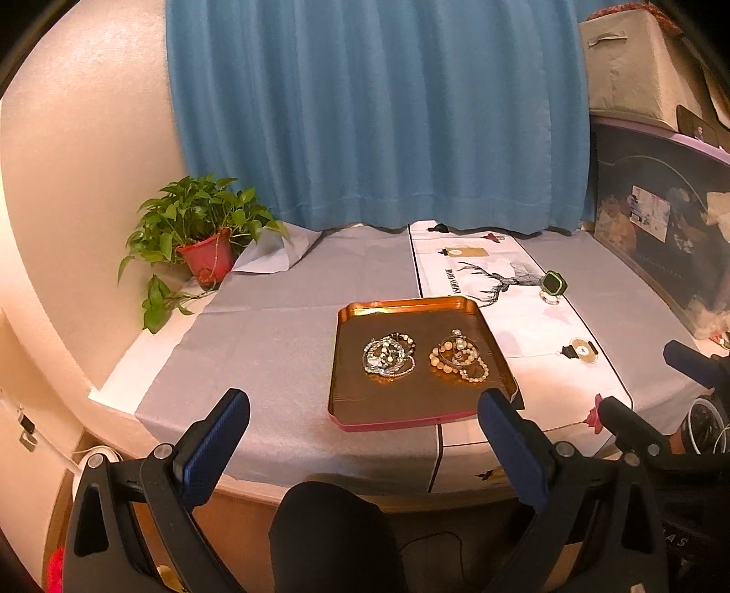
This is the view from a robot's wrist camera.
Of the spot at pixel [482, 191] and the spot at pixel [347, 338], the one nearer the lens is the spot at pixel [347, 338].
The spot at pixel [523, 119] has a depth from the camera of 21 inches.
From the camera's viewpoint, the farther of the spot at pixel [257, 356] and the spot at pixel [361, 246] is the spot at pixel [361, 246].
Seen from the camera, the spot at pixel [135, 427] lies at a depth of 15 inches.
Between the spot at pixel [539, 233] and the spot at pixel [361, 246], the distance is 23 inches.
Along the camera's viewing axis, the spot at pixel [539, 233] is 30 inches out.
